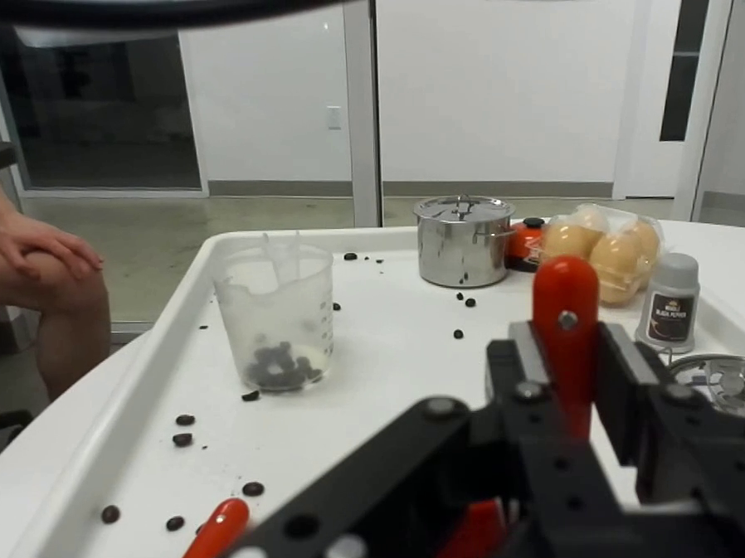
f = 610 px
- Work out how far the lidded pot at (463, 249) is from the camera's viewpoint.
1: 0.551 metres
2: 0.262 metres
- 1
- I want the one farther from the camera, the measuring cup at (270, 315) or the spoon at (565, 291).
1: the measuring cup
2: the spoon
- 1
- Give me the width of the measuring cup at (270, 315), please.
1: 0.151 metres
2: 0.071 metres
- 2
